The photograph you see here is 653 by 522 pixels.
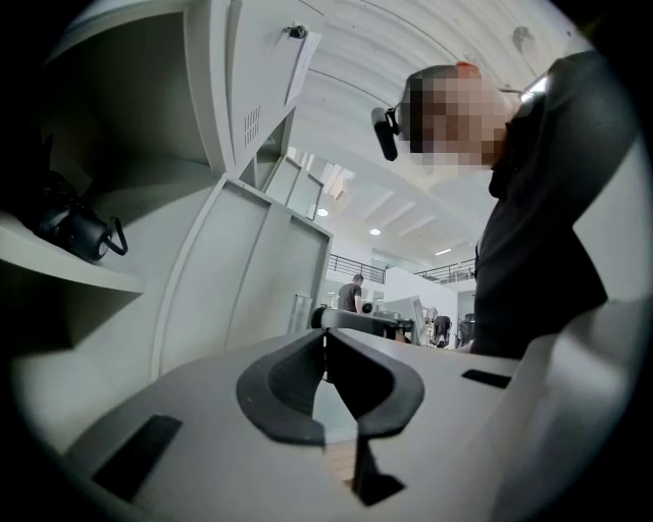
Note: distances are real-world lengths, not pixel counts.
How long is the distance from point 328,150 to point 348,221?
4205mm

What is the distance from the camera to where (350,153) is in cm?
133.7

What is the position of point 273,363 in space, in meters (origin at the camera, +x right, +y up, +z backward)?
(-0.025, -0.050, -0.063)

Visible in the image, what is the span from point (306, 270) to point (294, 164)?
0.606m

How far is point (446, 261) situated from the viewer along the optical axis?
4901mm

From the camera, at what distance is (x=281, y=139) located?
546 millimetres

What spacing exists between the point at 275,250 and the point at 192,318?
0.571 feet

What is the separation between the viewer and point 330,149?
4.382 ft

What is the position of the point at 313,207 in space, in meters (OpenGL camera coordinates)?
(-0.057, 0.250, -0.726)

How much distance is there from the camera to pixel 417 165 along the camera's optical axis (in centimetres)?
148.2

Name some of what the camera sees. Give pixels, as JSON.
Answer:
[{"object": "folded black umbrella", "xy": [77, 229]}]

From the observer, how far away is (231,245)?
225 millimetres

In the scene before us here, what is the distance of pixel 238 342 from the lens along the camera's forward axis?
20.6 cm

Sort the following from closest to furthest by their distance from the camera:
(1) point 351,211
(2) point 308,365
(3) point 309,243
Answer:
(2) point 308,365, (3) point 309,243, (1) point 351,211

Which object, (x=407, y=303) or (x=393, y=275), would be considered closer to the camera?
(x=407, y=303)

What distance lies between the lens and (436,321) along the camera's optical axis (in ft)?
9.887

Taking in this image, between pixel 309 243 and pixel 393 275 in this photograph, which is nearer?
pixel 309 243

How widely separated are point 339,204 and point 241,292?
5.090 metres
